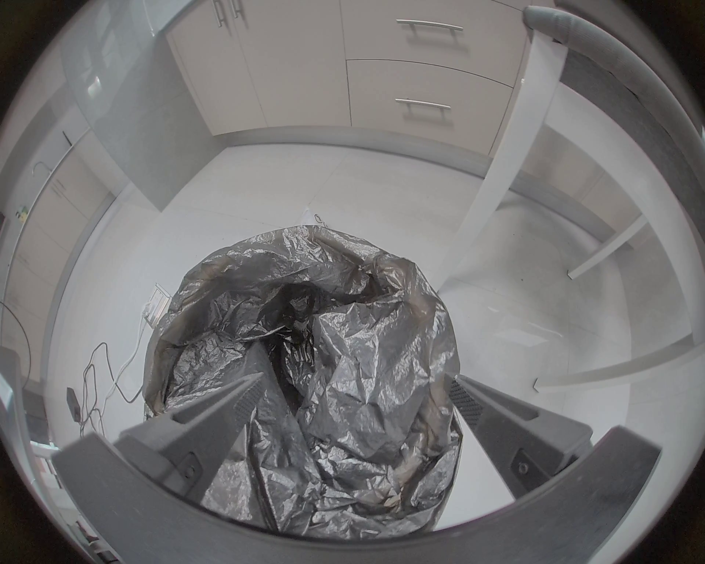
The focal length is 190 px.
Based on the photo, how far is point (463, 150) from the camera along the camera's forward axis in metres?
0.489

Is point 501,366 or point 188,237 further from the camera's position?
point 188,237

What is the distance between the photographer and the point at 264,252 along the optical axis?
0.456 feet

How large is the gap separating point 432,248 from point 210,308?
1.474 ft

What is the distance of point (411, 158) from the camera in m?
0.614

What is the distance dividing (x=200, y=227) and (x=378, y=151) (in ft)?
2.319

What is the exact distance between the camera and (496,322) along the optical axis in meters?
0.353

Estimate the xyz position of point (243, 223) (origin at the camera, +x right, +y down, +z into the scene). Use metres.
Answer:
(-0.334, -0.180, 0.522)

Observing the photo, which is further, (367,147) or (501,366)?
(367,147)

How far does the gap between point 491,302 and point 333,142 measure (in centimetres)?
78.8

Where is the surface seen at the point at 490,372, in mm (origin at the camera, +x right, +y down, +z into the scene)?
(279, 182, 312)

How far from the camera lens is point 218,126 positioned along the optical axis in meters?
0.642

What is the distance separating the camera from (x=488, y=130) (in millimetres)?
377

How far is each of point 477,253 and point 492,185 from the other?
0.330m

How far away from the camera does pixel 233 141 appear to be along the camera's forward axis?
78.4 cm

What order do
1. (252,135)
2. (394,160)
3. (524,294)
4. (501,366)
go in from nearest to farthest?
(501,366) < (524,294) < (394,160) < (252,135)

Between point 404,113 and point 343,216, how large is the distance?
0.375 meters

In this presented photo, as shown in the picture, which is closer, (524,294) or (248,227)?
(524,294)

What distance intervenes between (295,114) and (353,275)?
0.752m

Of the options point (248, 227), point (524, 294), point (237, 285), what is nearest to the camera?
point (237, 285)

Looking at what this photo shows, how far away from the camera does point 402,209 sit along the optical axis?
49.9 centimetres

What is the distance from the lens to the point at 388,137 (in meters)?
0.566

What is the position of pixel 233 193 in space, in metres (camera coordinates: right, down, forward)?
(-0.442, -0.329, 0.599)
